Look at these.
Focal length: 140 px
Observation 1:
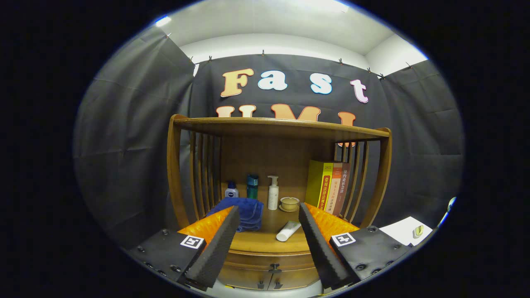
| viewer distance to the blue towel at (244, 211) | 45 cm. |
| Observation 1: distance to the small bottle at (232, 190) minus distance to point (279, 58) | -39 cm. |
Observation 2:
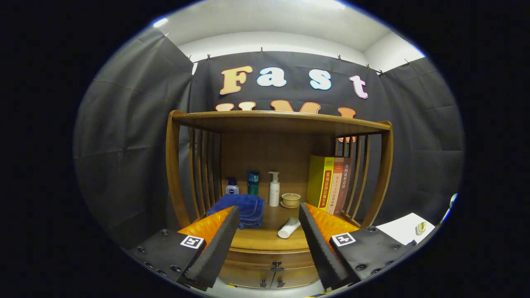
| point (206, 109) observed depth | 100 cm. |
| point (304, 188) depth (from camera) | 65 cm. |
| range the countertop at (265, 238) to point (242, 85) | 120 cm. |
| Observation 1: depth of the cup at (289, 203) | 56 cm. |
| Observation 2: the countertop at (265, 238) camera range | 36 cm. |
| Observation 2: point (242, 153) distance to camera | 64 cm. |
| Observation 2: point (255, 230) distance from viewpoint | 40 cm. |
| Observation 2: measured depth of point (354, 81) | 89 cm. |
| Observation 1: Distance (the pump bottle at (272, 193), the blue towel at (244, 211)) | 20 cm. |
